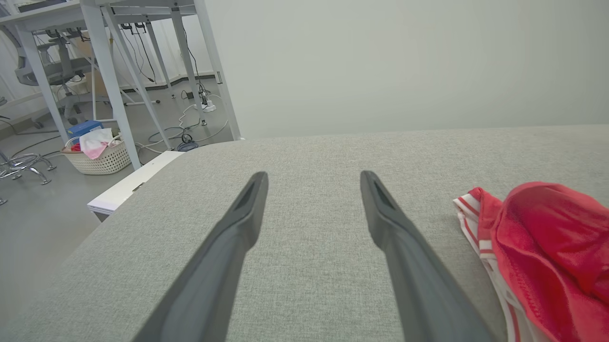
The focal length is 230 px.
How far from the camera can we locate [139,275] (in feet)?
0.780

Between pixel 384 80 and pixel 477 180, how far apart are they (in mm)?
410

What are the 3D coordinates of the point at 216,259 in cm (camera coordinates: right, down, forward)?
(-2.5, 2.7, 6.4)

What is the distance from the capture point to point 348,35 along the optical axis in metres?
0.570

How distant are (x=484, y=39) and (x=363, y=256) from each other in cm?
61.9

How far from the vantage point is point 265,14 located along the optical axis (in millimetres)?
568

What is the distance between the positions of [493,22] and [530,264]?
60.6 centimetres

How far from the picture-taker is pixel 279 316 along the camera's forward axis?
0.190m

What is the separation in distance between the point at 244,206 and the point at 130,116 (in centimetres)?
258.8

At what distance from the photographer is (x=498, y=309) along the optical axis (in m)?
0.171

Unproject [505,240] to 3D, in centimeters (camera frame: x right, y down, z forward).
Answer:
(15.4, 6.0, 17.2)

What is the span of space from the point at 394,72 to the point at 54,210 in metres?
1.551

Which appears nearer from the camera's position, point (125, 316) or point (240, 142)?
point (125, 316)

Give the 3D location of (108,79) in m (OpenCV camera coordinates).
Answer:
(-0.774, -0.329, 0.880)

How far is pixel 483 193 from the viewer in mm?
213

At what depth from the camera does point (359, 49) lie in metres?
0.584

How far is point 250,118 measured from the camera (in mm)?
742

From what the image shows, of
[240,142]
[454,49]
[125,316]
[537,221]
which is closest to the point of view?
[537,221]

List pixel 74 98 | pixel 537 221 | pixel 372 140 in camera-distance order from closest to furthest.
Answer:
pixel 537 221, pixel 372 140, pixel 74 98

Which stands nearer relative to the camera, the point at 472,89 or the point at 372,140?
the point at 372,140

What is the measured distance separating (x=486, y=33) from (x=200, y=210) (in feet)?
2.333

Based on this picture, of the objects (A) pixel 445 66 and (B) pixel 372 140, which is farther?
(A) pixel 445 66

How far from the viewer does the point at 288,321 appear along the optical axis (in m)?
0.187
